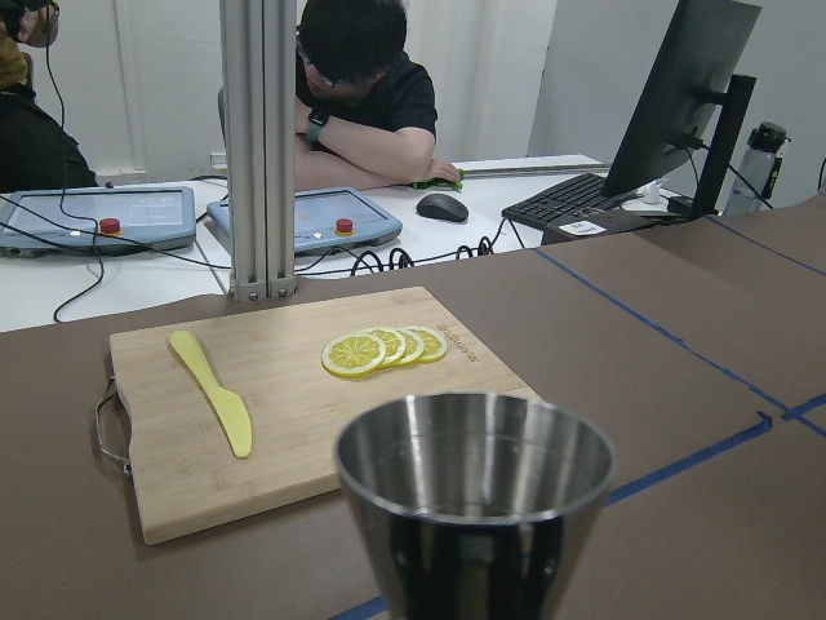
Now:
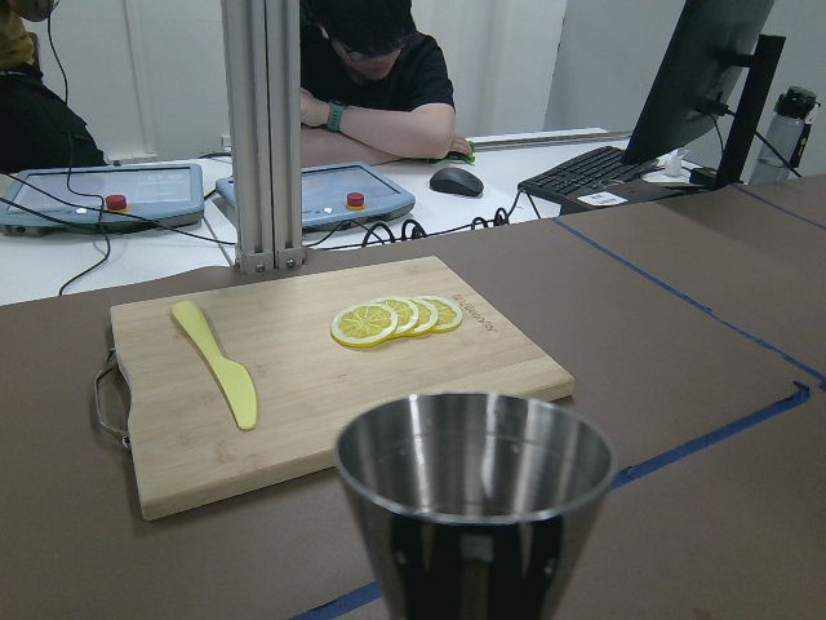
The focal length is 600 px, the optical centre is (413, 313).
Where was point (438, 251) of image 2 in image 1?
[424, 281]
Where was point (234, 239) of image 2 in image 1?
[226, 264]
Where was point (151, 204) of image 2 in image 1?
[144, 227]
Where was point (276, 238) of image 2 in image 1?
[269, 267]
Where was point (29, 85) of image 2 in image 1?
[23, 107]
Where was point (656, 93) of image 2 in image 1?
[633, 130]
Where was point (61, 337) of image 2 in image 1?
[61, 365]
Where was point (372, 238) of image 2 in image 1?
[361, 265]
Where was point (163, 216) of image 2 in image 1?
[155, 239]
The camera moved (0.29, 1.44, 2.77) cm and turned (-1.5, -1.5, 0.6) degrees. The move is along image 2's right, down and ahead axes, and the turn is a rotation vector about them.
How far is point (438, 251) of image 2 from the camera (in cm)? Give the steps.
Same point in image 1: (424, 281)
Lens distortion: small
With the camera's turn undone = (424, 281) rotated by (1.5, 1.5, -0.6) degrees = (439, 265)
Disparity in y = 265 − 251 = 14 px
Pixels from centre = 265 − 313 = -48 px
Depth = (focal length × move down − pixels from centre × move ahead) ÷ disparity = (600 × 1.44 − (-48) × 2.77) ÷ 14 = (864 − (-132.96)) ÷ 14 = 996.96 ÷ 14 = 71.2 cm
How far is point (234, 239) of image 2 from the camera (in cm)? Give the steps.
Same point in image 1: (226, 264)
Lens distortion: small
With the camera's turn undone = (226, 264) rotated by (1.5, 1.5, -0.6) degrees = (242, 250)
Disparity in y = 250 − 239 = 11 px
Pixels from centre = 250 − 313 = -63 px
Depth = (focal length × move down − pixels from centre × move ahead) ÷ disparity = (600 × 1.44 − (-63) × 2.77) ÷ 11 = (864 − (-174.51)) ÷ 11 = 1038.51 ÷ 11 = 94.4 cm
